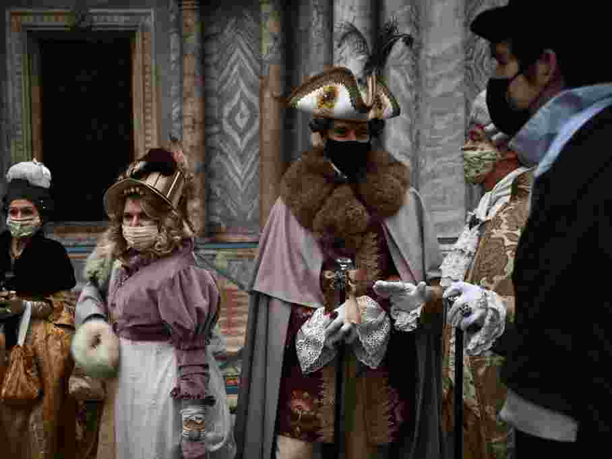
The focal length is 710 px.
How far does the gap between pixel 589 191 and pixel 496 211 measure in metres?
1.67

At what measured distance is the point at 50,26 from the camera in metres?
8.66

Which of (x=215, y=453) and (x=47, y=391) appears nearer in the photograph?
(x=215, y=453)

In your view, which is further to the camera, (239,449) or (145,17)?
(145,17)

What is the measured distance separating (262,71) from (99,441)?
6.30 metres

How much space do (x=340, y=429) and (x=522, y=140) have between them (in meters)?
2.01

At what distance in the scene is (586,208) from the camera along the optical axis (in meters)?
1.37

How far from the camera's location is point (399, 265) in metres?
3.38

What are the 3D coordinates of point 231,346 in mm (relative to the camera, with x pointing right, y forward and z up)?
(-664, 6351, -1045)

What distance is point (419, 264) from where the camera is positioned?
3406mm

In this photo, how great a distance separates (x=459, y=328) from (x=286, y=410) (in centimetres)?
109

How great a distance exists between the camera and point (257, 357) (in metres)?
3.43

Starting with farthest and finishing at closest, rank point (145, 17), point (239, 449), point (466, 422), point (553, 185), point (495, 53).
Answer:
point (145, 17)
point (239, 449)
point (466, 422)
point (495, 53)
point (553, 185)

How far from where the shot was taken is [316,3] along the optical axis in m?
8.22

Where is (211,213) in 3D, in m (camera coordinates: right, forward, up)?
(-1.21, 9.14, 0.20)

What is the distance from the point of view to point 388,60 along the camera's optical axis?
6.13 meters

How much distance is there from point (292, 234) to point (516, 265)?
192 centimetres

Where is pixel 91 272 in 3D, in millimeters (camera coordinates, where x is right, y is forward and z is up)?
(-980, 3242, -197)

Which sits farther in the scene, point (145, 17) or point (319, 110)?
point (145, 17)

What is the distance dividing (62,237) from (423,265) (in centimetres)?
666

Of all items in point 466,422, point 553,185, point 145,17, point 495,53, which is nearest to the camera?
point 553,185

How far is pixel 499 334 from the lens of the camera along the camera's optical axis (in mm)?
2293

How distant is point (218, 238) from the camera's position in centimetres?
910
